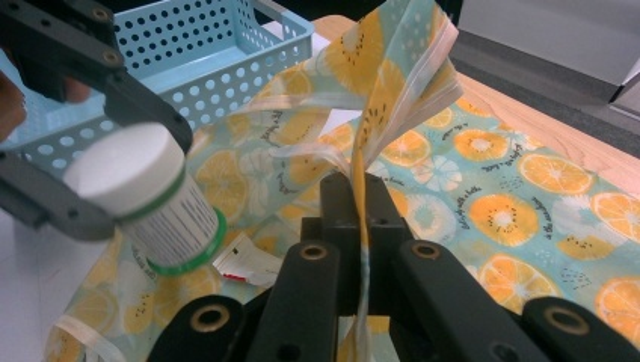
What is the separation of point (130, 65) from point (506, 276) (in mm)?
469

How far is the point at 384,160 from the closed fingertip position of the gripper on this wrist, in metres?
0.196

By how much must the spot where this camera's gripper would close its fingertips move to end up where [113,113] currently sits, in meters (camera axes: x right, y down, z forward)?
(-0.095, -0.035, 0.024)

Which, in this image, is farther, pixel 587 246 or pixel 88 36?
pixel 587 246

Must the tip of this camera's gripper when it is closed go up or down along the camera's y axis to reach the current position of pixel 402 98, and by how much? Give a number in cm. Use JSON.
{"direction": "up", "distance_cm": 3.3}

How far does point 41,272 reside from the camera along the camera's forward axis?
254mm

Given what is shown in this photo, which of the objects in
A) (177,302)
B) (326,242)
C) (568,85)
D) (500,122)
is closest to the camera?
(326,242)

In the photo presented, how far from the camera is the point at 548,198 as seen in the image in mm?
250

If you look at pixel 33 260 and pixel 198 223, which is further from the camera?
pixel 33 260

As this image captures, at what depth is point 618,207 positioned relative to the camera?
0.237 meters

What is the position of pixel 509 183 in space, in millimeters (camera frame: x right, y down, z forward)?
(154, 2, 265)

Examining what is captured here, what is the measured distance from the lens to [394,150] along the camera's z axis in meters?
0.309

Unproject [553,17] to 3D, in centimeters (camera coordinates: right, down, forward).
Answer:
(94.3, -66.0, 131.3)

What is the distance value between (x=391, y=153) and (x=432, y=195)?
5.9cm

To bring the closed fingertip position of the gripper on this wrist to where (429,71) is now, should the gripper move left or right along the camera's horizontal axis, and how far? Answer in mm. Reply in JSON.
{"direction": "right", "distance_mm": 28}

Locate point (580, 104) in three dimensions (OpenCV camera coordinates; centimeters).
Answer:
(104.8, -30.5, 130.7)

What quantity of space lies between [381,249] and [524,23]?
174.0 centimetres

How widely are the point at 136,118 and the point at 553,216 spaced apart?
276 millimetres

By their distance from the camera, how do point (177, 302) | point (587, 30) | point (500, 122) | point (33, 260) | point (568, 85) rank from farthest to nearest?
point (568, 85)
point (587, 30)
point (500, 122)
point (33, 260)
point (177, 302)

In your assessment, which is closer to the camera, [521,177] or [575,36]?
[521,177]

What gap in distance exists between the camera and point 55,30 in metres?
0.123

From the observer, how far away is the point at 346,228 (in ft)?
0.260

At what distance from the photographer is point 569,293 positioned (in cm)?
20.9

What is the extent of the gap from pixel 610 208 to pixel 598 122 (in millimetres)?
1326

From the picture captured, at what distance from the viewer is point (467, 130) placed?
313mm

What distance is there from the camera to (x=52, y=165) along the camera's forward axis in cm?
25.1

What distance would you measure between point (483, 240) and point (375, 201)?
0.186 metres
